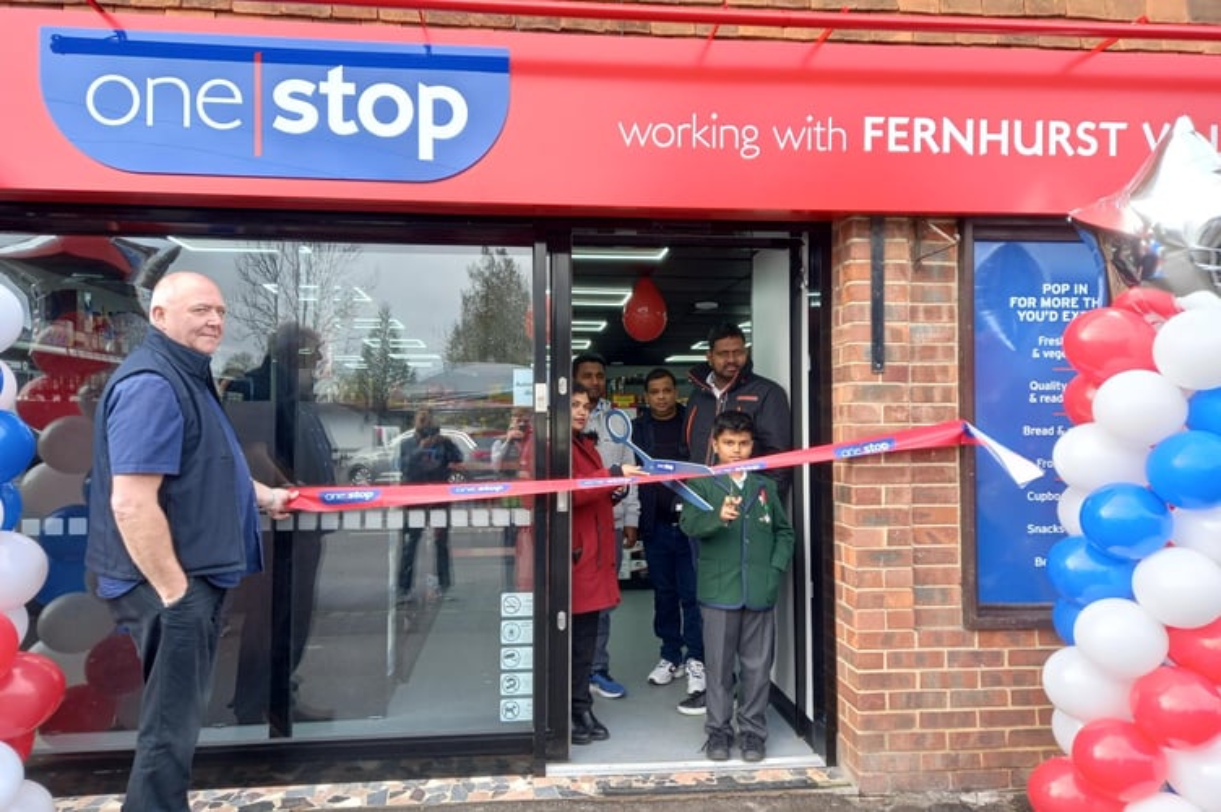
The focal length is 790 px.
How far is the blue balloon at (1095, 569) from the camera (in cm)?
263.3
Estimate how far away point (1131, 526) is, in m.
2.461
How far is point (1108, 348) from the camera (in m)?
2.611
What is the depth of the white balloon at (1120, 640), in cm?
247.5
